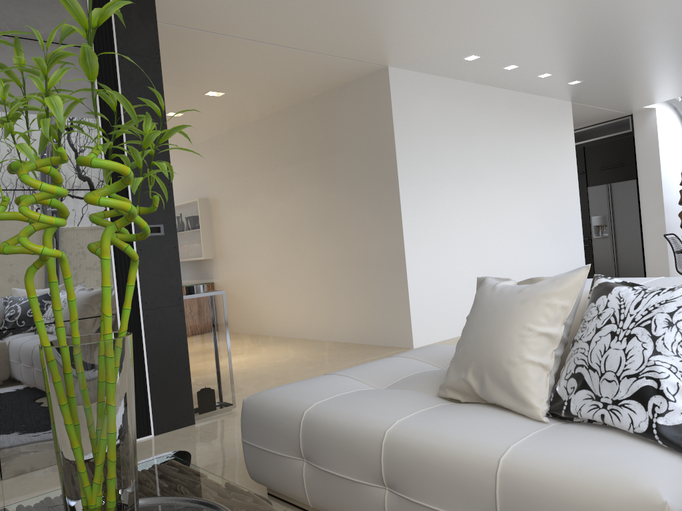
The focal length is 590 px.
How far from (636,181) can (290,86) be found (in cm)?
662

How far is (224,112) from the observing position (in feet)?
23.9

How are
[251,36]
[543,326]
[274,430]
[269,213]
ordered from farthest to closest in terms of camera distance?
1. [269,213]
2. [251,36]
3. [274,430]
4. [543,326]

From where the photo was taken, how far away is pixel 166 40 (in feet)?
15.7

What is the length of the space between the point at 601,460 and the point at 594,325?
0.48m

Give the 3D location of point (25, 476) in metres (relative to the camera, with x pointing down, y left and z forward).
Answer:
(1.22, 1.74, 3.25)

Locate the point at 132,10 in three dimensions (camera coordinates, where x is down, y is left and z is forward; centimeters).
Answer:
(-160, 136, 385)

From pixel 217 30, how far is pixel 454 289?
363 cm

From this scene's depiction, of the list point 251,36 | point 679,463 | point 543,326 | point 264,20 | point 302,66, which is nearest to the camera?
point 679,463

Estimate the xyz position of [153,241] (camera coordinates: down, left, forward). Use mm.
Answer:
(-89, 1224, 3856)

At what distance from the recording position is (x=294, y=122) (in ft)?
23.8

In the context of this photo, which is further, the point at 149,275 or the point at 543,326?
the point at 149,275

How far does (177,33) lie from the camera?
4662mm

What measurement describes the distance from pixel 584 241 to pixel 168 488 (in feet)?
34.9

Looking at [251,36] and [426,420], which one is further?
[251,36]

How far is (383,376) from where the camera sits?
2.80 metres

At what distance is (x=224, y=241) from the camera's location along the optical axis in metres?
8.71

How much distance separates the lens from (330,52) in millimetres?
5432

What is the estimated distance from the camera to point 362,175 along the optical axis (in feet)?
21.1

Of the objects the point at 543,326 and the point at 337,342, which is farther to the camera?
the point at 337,342

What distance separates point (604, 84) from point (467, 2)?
3.97m

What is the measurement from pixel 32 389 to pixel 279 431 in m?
1.73

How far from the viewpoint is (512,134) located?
7.48 m
